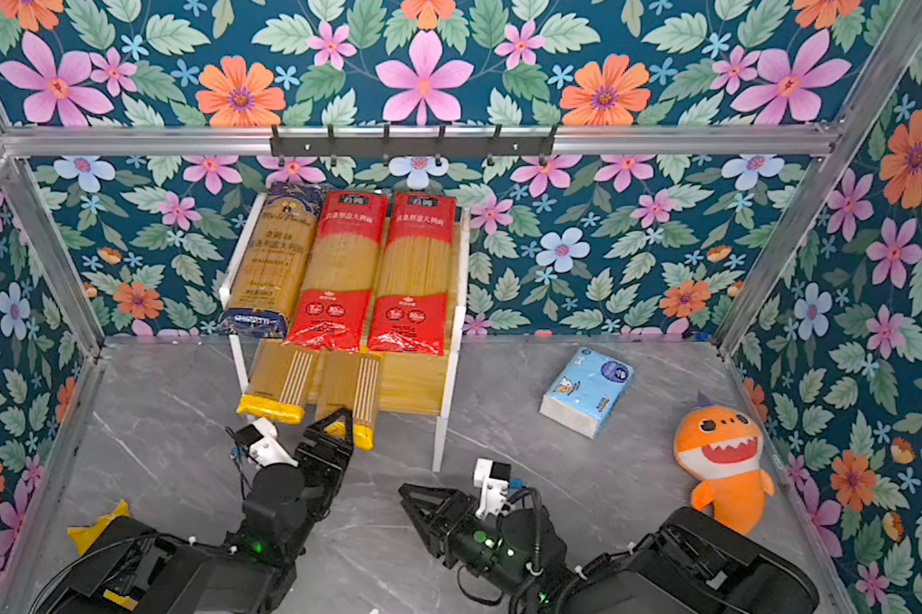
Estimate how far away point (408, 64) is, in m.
0.879
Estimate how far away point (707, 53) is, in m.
0.868
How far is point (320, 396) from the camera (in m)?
0.922
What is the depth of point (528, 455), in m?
1.071
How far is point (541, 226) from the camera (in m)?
1.085
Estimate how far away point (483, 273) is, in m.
1.158
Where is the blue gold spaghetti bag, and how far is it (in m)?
(274, 267), 0.818 m
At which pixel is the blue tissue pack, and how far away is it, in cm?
(585, 394), 107.7 cm
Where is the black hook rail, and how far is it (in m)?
(332, 148), 0.934 m
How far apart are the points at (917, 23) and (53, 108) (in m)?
1.118
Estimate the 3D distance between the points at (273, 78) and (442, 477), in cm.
62.6
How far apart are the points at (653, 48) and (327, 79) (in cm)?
42.8
